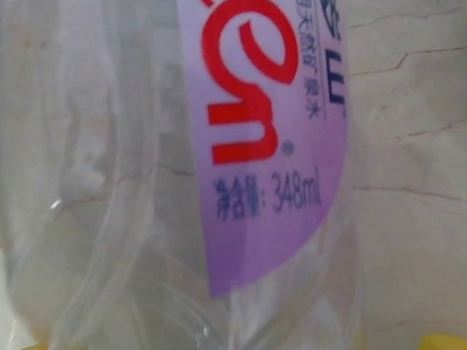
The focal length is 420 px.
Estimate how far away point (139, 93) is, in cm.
8.9
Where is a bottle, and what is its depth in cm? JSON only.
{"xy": [165, 77], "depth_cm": 8.6}
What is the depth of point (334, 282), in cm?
9.5
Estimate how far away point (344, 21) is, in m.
0.090
